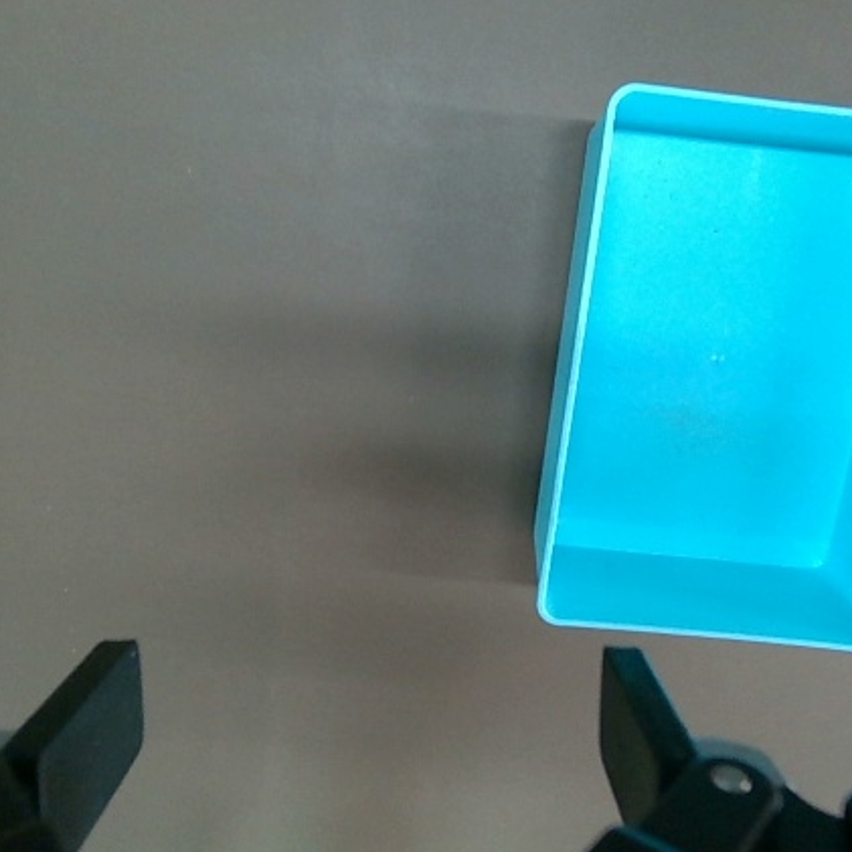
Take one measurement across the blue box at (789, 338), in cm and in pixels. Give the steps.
True size ~ 31.9 cm
Opposite edges: (749, 637), (821, 106)
Size in pixels = sqrt((821 - 749)**2 + (637 - 106)**2) = 536 px
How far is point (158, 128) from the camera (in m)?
0.52
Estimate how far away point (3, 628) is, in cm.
59.7
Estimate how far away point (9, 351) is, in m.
0.55
